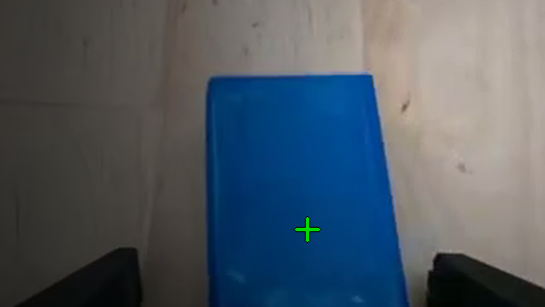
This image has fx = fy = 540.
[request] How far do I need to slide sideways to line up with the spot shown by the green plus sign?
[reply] Maybe 0.4 cm to the right.
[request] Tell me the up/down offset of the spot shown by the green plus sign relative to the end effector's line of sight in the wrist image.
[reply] Approximately 1.3 cm up.
